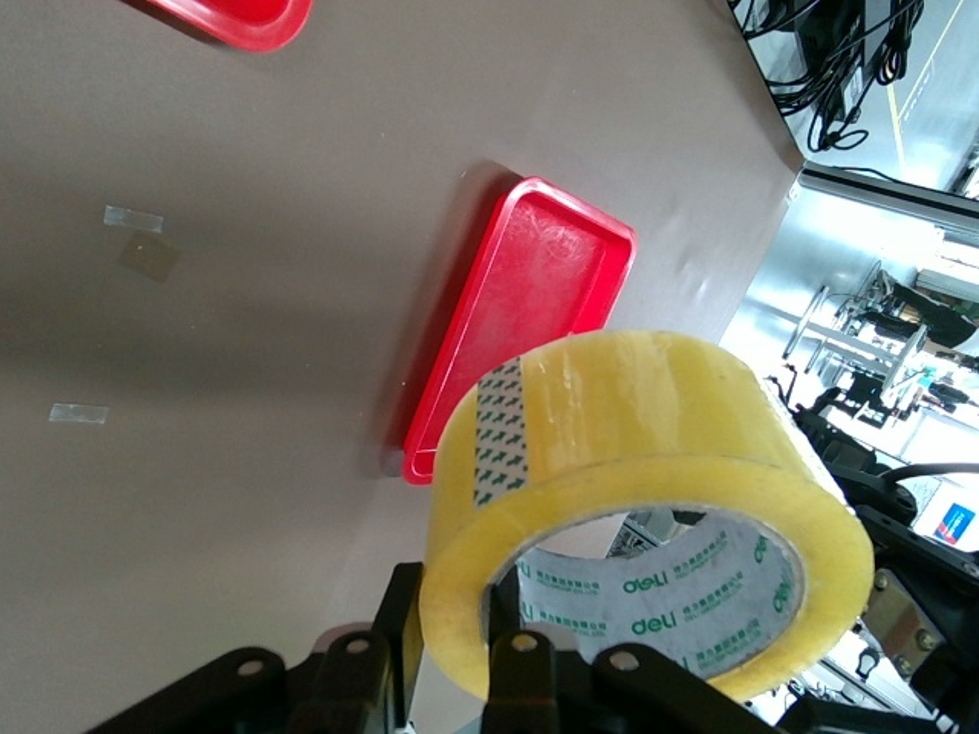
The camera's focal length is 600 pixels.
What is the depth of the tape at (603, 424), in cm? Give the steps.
True span ≈ 9.3 cm
Edge pixels: (432, 511), (855, 518)
Span in pixels = √((855 - 432)² + (518 - 511)²) = 423 px
Depth = focal length × true span / span in pixels = 600 × 9.3 / 423 = 13.2 cm
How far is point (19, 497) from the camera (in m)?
0.38
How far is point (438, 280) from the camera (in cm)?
56.5
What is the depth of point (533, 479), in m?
0.12
